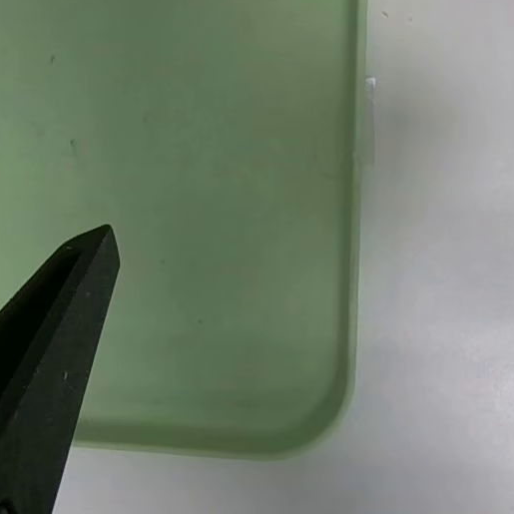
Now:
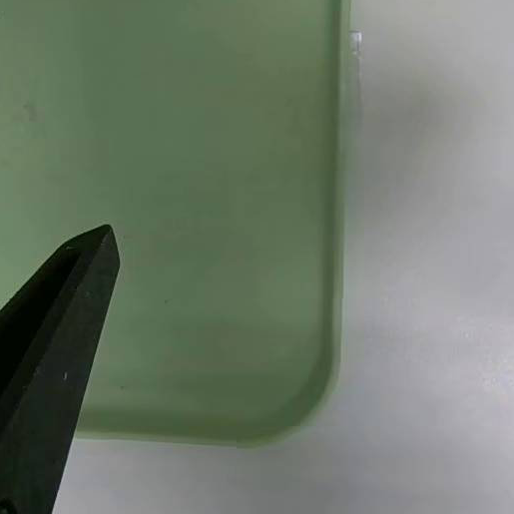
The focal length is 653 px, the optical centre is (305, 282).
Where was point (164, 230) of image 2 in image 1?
[190, 252]
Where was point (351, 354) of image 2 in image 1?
[365, 372]
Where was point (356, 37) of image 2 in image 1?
[373, 76]
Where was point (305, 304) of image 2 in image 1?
[322, 324]
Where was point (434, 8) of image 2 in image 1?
[445, 50]
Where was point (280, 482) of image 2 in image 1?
[296, 494]
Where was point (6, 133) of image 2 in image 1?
[46, 161]
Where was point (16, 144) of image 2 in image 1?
[55, 171]
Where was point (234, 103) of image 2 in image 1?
[258, 135]
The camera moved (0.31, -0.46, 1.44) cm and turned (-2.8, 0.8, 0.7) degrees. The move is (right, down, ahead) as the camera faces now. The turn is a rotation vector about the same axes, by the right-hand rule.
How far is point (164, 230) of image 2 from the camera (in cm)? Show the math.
Same point in image 1: (190, 252)
Lens distortion: small
Corrected for the turn = (190, 252) rotated by (2.8, -0.8, -0.7) degrees = (180, 221)
Parallax in x = 180 - 164 = 16 px
Pixels from centre = 180 - 305 = -125 px
Depth = (focal length · move right - pixels from centre · move ahead) / parallax = (653 · 0.31 - (-125) · 1.44) / 16 = (202.43 - (-180)) / 16 = 382.43 / 16 = 23.9 cm
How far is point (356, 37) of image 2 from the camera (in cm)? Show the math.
Same point in image 1: (373, 76)
Lens distortion: small
Corrected for the turn = (373, 76) rotated by (2.8, -0.8, -0.7) degrees = (362, 40)
Parallax in x = 362 - 356 = 6 px, too small to triangulate
Estimated depth ≈ 21.8 cm
